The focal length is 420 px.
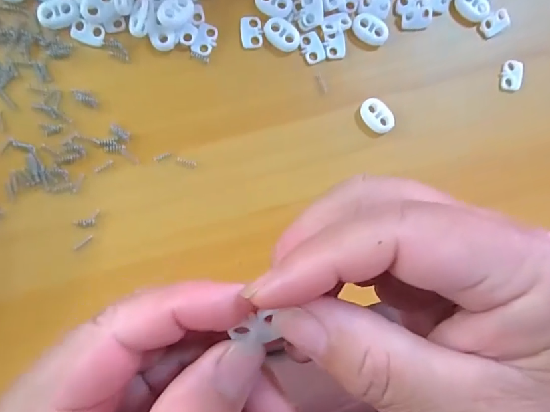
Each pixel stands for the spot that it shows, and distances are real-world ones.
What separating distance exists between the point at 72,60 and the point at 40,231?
9.9cm

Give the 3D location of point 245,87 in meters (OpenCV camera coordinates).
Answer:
(-0.018, -0.070, 0.249)

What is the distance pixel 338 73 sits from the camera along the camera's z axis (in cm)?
25.5

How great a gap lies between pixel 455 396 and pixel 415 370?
0.011m

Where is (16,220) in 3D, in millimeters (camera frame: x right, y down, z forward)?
(-145, 8, 233)

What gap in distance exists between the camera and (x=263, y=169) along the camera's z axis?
0.814 feet

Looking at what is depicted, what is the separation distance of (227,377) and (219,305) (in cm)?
2.2

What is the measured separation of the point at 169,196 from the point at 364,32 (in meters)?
0.150

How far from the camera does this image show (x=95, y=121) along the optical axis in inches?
9.36

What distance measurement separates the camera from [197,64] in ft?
0.809

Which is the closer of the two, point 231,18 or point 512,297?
point 512,297

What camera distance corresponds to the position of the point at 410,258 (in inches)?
3.99

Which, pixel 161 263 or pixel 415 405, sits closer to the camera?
pixel 415 405

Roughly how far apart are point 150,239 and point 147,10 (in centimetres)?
12.8

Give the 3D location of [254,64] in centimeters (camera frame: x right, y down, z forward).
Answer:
(-1.2, -8.4, 25.0)

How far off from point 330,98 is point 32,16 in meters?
0.175

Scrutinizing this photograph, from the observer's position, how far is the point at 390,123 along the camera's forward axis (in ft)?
0.833

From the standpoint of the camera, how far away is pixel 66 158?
0.771 ft

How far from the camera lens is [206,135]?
9.64 inches

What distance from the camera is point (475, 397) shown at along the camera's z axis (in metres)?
0.103

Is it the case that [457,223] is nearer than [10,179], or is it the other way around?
[457,223]
